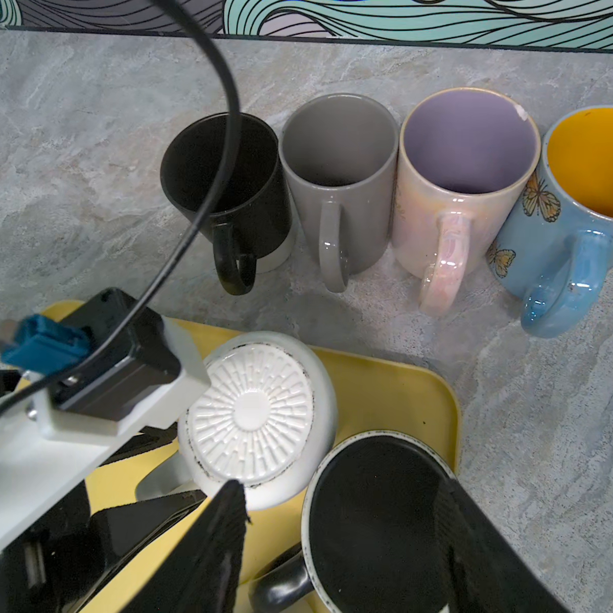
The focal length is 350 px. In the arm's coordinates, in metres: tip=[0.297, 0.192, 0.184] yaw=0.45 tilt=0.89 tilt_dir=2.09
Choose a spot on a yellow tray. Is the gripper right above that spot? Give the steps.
Yellow tray: at (391, 397)
Going straight down, the gripper lands at: (349, 483)
Error right in the picture: about 0.029 m
Error up in the picture: about 0.054 m
Picture right, in the arm's axes = (cos(yaw), sin(yaw)) = (cos(0.45), sin(0.45)) = (0.900, 0.435)
Picture up, in the arm's axes = (-sin(yaw), cos(yaw)) = (-0.435, 0.900)
Move = error right * picture right + error up * picture up = 0.029 * (0.900, 0.435) + 0.054 * (-0.435, 0.900) = (0.003, 0.061) m
New position = tip + move = (0.297, 0.192) + (0.003, 0.061) = (0.300, 0.253) m
Distance to move = sqrt(0.003^2 + 0.061^2) = 0.061 m
Lined up (within 0.02 m)? 0.061 >= 0.02, so no
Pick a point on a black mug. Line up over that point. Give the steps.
Black mug: at (248, 228)
Going straight down, the gripper lands at: (349, 483)
Error right in the picture: about -0.073 m
Error up in the picture: about 0.157 m
Picture right, in the arm's axes = (cos(yaw), sin(yaw)) = (cos(0.45), sin(0.45)) = (0.900, 0.435)
Picture up, in the arm's axes = (-sin(yaw), cos(yaw)) = (-0.435, 0.900)
Move = error right * picture right + error up * picture up = -0.073 * (0.900, 0.435) + 0.157 * (-0.435, 0.900) = (-0.134, 0.110) m
New position = tip + move = (0.297, 0.192) + (-0.134, 0.110) = (0.163, 0.302) m
Distance to move = sqrt((-0.134)^2 + 0.110^2) = 0.173 m
Lined up before the move (within 0.02 m)? 0.173 >= 0.02, so no
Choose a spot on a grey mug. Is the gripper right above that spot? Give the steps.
Grey mug: at (339, 141)
Going straight down, the gripper lands at: (349, 483)
Error right in the picture: about -0.004 m
Error up in the picture: about 0.224 m
Picture right, in the arm's axes = (cos(yaw), sin(yaw)) = (cos(0.45), sin(0.45)) = (0.900, 0.435)
Picture up, in the arm's axes = (-sin(yaw), cos(yaw)) = (-0.435, 0.900)
Move = error right * picture right + error up * picture up = -0.004 * (0.900, 0.435) + 0.224 * (-0.435, 0.900) = (-0.101, 0.200) m
New position = tip + move = (0.297, 0.192) + (-0.101, 0.200) = (0.196, 0.392) m
Distance to move = sqrt((-0.101)^2 + 0.200^2) = 0.224 m
Lined up (within 0.02 m)? 0.224 >= 0.02, so no
